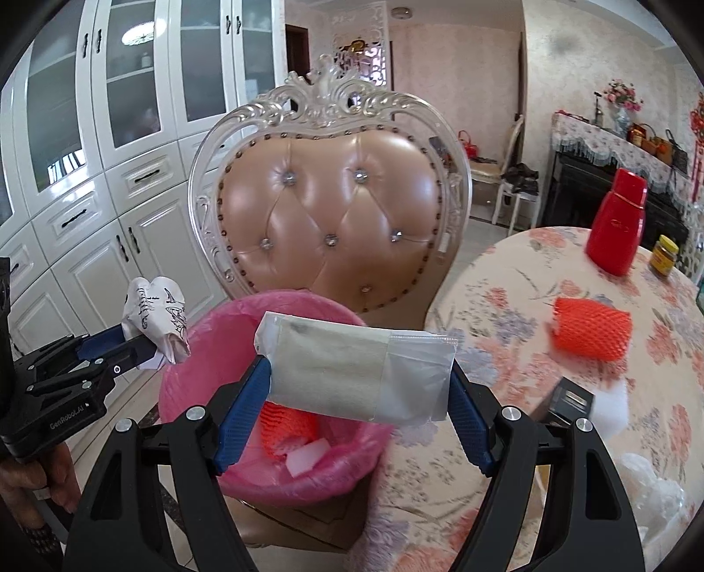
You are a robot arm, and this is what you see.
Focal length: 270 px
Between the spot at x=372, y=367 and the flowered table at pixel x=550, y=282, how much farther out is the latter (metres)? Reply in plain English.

Subtracting the depth of the spot at x=372, y=367 from that of the flowered table at pixel x=550, y=282 gives 0.283 m.

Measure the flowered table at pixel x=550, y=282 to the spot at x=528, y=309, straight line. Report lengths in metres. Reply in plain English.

The straight-line distance between the flowered table at pixel x=550, y=282 and the spot at x=528, y=309 is 0.112 m.

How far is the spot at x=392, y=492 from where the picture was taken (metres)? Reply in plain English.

The z-distance from the camera to the spot at x=392, y=492 is 0.180 m.

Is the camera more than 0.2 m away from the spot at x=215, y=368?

Yes.

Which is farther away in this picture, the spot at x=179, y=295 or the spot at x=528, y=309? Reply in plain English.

Seen from the camera, of the spot at x=179, y=295 and the spot at x=528, y=309 the further one is the spot at x=528, y=309.

